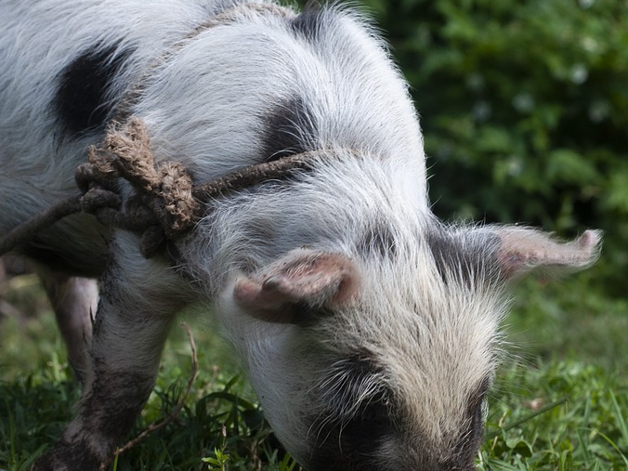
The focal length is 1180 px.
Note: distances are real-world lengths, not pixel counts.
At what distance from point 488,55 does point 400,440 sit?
5.25 metres

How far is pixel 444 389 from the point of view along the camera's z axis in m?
2.90

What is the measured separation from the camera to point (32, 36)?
12.0 ft

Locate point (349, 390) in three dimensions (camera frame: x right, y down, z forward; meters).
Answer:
(0.09, 0.38, 2.88)

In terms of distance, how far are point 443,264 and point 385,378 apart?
1.11ft

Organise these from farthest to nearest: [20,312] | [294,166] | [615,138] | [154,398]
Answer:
[615,138] > [20,312] > [154,398] > [294,166]

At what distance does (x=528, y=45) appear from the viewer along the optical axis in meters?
7.68

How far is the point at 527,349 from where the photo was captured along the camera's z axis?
145 inches

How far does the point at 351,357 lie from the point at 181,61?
39.5 inches

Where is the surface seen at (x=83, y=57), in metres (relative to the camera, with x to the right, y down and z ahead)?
(-0.69, -0.53, 3.52)

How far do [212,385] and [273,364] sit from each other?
1093mm

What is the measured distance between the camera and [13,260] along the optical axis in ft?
14.7

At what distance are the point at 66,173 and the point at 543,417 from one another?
1671mm

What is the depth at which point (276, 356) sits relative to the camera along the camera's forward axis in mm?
3005

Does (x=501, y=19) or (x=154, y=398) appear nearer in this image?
(x=154, y=398)

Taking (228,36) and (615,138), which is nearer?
(228,36)

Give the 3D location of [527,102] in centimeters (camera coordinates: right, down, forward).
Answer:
(138, -86, 763)

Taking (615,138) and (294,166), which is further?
(615,138)

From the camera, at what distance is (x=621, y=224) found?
757cm

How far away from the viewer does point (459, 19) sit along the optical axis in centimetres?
773

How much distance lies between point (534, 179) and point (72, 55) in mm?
4420

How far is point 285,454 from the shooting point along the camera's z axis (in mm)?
3523

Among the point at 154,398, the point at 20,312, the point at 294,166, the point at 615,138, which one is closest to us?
the point at 294,166
